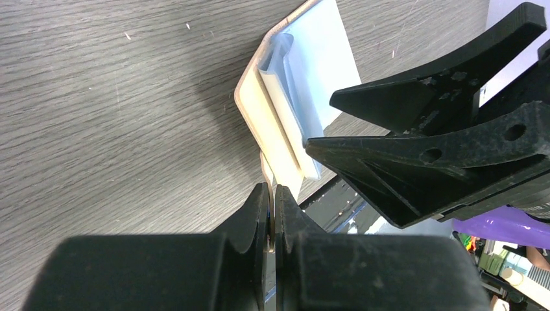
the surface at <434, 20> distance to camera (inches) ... 14.8
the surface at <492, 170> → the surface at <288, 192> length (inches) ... 3.5
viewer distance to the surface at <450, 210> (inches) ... 6.3
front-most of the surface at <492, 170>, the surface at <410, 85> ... surface at <492, 170>
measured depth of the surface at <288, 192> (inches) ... 5.1
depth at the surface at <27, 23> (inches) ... 4.7
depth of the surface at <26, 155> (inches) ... 5.0
